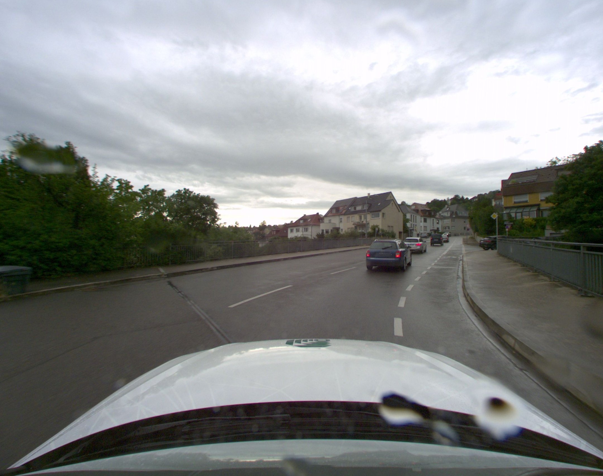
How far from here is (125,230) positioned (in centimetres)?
1230

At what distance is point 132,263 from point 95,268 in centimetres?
348

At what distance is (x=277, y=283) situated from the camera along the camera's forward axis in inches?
360

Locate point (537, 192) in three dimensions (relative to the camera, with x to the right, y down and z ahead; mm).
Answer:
(36136, -6956, 41186)

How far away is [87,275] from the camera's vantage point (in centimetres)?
1060

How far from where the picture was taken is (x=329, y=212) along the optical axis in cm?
7978

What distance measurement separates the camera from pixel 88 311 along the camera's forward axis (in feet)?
18.4

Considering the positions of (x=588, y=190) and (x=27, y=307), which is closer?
(x=27, y=307)

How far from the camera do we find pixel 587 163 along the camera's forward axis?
66.8 feet

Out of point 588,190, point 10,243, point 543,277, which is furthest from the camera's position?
point 588,190

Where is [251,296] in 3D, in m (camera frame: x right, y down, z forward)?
(-1.29, 1.48, 6.96)

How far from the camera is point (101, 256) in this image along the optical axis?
1154 centimetres

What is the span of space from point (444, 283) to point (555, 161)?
6085cm

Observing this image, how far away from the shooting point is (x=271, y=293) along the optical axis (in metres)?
7.37

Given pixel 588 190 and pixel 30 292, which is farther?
pixel 588 190

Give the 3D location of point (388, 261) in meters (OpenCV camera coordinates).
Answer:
(3.66, 0.97, 11.44)

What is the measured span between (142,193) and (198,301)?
57.0 ft

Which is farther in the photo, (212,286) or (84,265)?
(84,265)

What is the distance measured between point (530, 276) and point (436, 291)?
4209 mm

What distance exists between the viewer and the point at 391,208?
208 ft

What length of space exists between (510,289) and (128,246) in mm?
14579

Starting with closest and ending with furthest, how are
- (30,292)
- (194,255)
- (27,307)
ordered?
(27,307)
(30,292)
(194,255)

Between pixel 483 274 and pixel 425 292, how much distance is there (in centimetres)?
391
